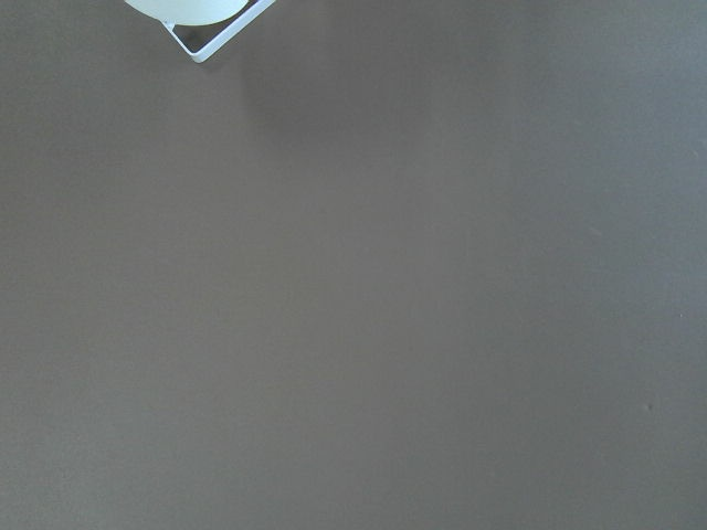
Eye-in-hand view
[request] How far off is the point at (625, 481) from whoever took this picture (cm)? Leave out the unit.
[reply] 38.3
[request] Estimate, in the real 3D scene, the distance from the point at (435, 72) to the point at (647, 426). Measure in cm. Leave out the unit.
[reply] 30.3
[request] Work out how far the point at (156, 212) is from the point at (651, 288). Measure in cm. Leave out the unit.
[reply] 35.7
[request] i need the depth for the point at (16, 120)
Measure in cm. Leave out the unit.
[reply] 33.9
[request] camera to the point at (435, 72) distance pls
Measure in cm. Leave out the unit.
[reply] 35.6
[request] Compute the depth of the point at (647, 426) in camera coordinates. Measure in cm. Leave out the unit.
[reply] 38.2
